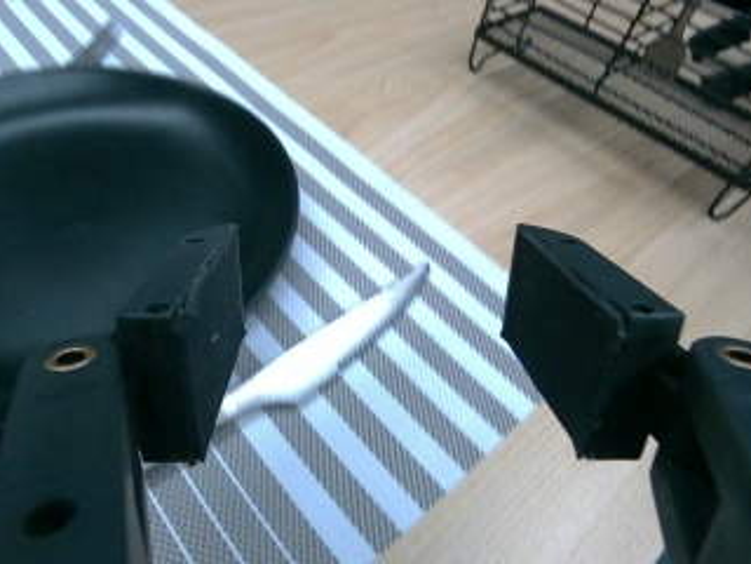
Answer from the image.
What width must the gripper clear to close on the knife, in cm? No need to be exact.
2 centimetres
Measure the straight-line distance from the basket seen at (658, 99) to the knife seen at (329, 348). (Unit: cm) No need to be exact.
35 centimetres
